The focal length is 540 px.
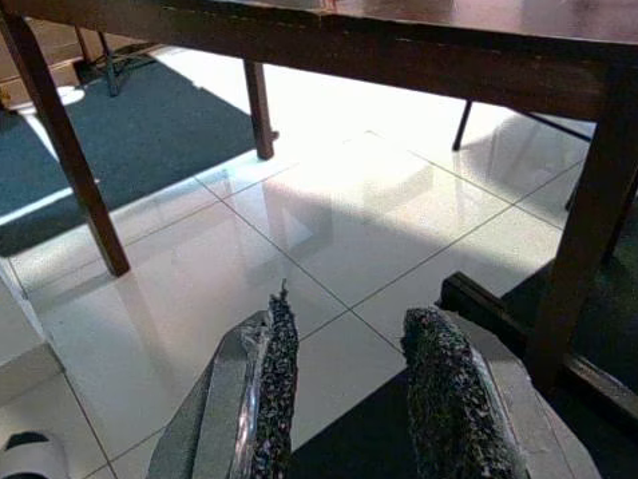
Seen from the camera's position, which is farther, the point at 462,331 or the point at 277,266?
the point at 277,266

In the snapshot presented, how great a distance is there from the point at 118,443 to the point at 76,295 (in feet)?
1.335

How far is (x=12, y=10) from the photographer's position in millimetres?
881

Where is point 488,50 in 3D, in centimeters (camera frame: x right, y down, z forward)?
(14.4, -16.1, 47.1)

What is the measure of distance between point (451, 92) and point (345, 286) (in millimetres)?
662

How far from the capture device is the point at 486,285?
42.97 inches

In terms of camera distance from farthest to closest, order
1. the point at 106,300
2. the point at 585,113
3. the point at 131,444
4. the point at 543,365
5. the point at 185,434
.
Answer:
the point at 106,300 > the point at 131,444 > the point at 543,365 > the point at 585,113 > the point at 185,434

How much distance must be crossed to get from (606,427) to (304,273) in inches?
24.34

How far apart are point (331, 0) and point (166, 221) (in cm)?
90.2

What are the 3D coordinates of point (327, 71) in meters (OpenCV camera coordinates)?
(0.008, -0.179, 0.587)

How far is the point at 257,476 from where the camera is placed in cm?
6.8

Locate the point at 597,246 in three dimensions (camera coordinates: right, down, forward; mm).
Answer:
(257, 7, 510)

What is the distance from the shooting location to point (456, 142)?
1.465m

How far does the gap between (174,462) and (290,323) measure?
0.037 metres

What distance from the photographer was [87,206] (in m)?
1.087

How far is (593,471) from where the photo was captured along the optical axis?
7.0cm

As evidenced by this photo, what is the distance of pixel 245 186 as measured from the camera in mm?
1426

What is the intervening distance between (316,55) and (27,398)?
0.841 meters

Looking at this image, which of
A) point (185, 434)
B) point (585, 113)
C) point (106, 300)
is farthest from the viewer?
point (106, 300)

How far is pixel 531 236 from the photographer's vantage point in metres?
1.185

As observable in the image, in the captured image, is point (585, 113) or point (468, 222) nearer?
point (585, 113)

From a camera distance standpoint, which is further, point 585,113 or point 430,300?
point 430,300

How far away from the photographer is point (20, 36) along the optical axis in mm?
897
